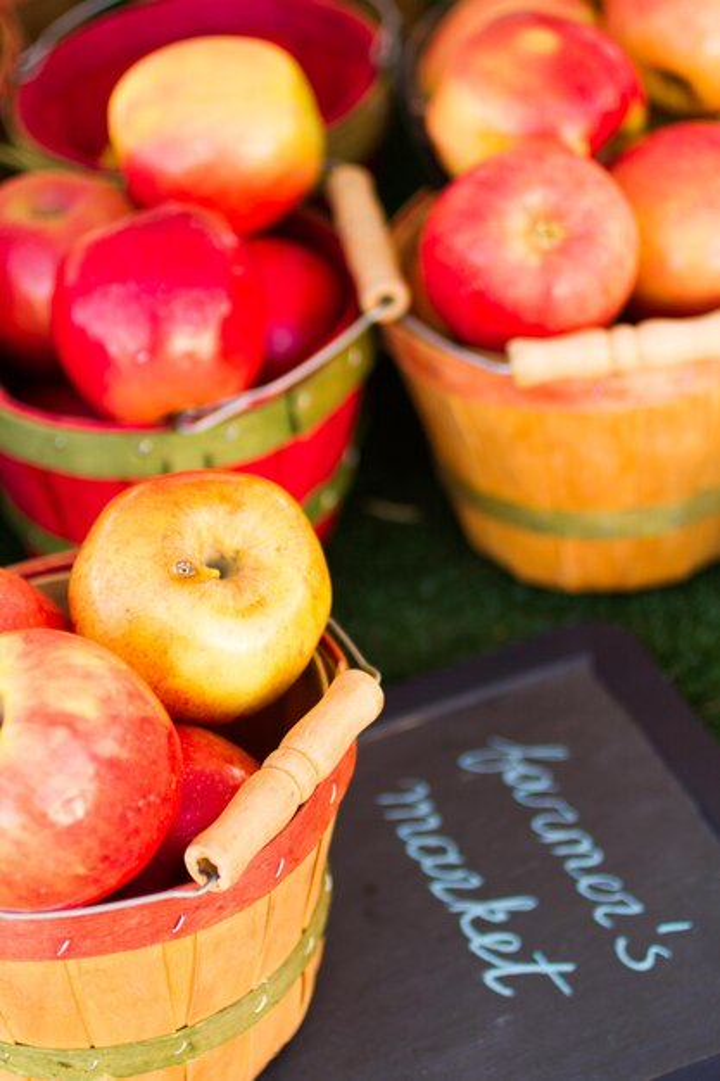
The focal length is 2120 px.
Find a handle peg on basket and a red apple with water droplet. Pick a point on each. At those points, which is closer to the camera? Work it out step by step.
Handle peg on basket: at (285, 779), depth: about 59.4 cm
Red apple with water droplet: at (159, 315), depth: about 78.7 cm
Depths: 59.4 < 78.7
Closer: handle peg on basket
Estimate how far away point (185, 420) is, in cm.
80.9
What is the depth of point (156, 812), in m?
0.585
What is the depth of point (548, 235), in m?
0.820
